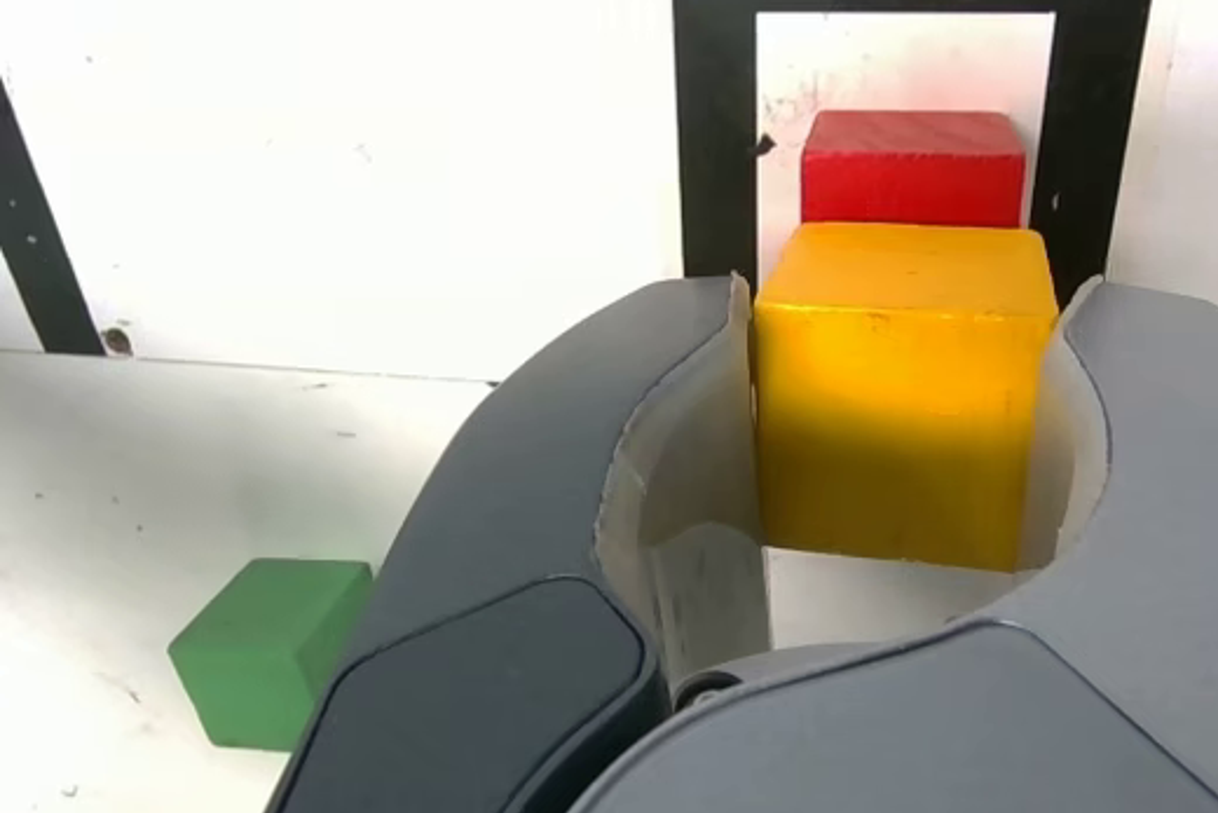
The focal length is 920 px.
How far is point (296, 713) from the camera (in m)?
0.25
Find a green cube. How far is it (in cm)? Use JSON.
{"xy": [258, 657], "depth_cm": 24.6}
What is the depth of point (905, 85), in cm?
19.5
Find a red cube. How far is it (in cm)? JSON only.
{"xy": [924, 169], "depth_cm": 16.2}
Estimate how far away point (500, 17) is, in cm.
20.1
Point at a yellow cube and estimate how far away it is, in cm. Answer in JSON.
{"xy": [898, 333], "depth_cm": 11.7}
